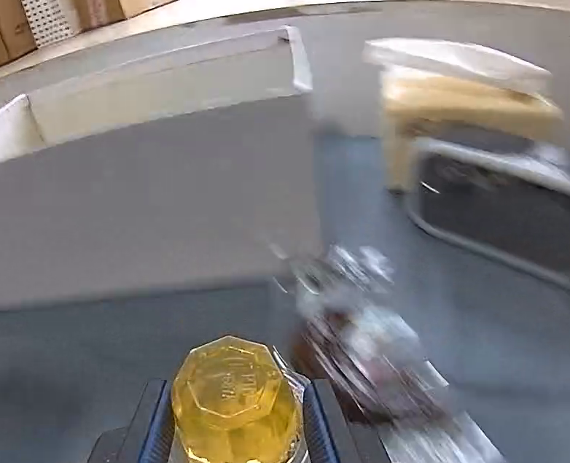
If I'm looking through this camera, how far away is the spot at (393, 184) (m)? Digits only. 0.352
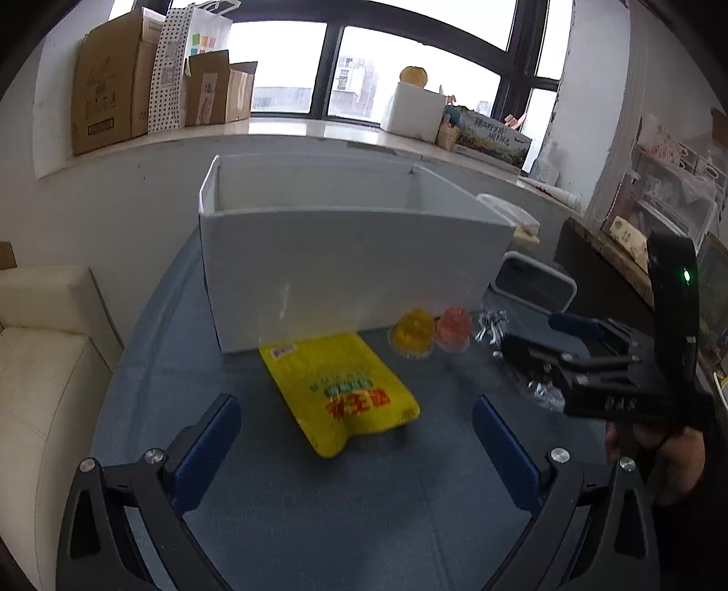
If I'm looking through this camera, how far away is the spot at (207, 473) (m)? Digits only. 0.073
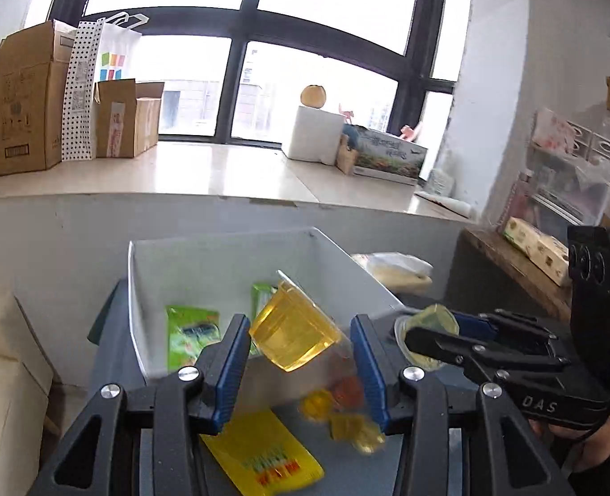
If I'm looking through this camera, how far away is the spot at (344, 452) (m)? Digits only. 0.243
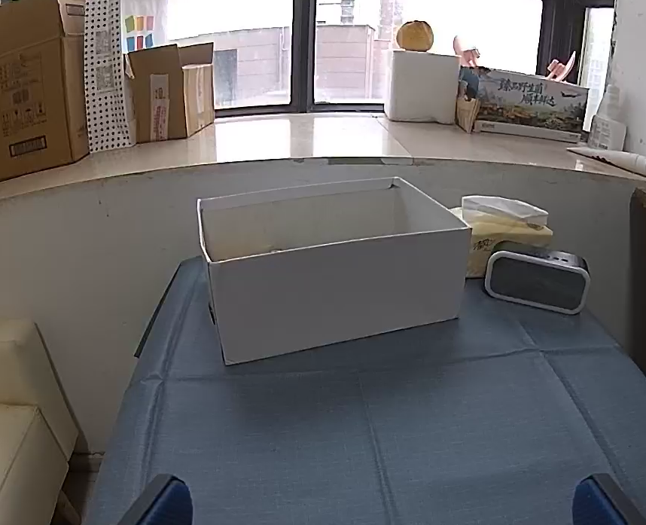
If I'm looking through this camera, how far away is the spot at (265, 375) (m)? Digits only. 0.461
